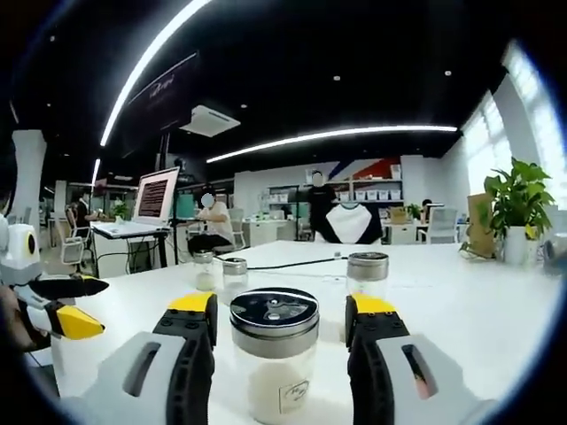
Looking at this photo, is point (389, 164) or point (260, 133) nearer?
point (260, 133)

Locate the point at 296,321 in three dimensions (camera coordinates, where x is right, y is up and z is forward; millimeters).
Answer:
(7, -53, 80)

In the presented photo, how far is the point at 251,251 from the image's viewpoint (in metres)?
0.838

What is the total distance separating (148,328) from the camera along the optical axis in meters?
0.187

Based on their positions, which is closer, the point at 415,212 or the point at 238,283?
the point at 238,283

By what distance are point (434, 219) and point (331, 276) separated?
209.7 cm

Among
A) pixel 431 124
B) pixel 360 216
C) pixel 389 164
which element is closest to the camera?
pixel 360 216

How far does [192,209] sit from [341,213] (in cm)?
139.7

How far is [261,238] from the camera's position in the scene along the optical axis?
353.4 cm

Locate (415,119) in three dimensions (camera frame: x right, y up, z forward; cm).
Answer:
(257.6, 179.7, 257.1)

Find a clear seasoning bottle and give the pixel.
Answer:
[275, 359]

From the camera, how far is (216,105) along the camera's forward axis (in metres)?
2.526

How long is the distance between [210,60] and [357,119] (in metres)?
2.756

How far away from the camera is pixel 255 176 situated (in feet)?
18.355

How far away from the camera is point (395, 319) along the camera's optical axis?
68 mm

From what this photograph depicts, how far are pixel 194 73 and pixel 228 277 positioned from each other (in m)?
0.707

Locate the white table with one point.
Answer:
(478,310)

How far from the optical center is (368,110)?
2.677m

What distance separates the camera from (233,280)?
1.000 ft
